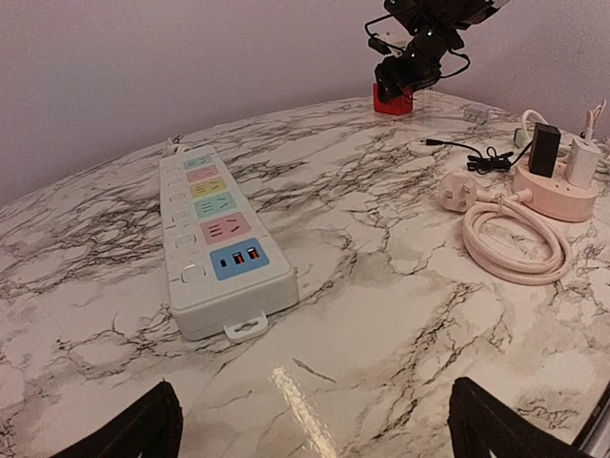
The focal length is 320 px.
How far and in which direction is the black adapter from the gripper's fingertips? Give it as x, y, z in m using camera axes x forward, y right, z up.
(0.158, 0.234, 0.152)
what's the x/y/z offset of the white power strip from the fingertips in m? camera axes: x forward, y right, z up
(0.096, -0.048, 0.028)
